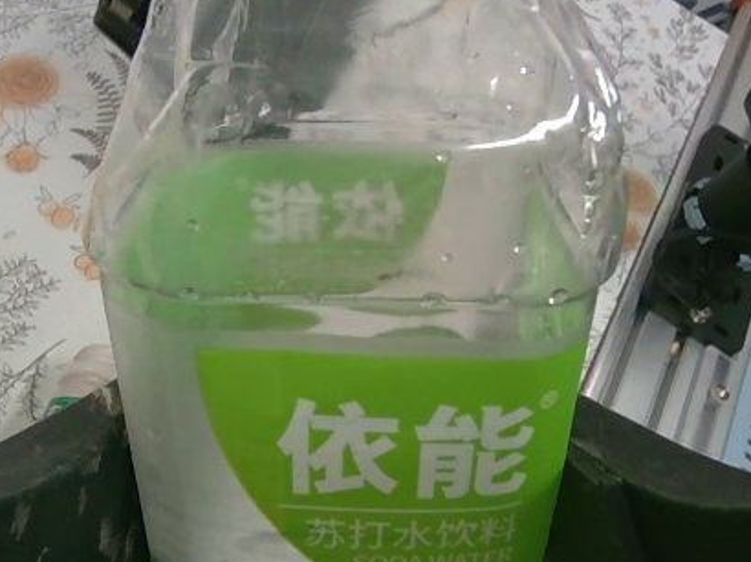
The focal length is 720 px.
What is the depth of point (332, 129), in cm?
6.8
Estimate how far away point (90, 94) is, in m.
0.431
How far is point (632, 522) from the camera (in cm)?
6.9
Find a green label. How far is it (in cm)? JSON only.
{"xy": [407, 471], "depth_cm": 7.3}
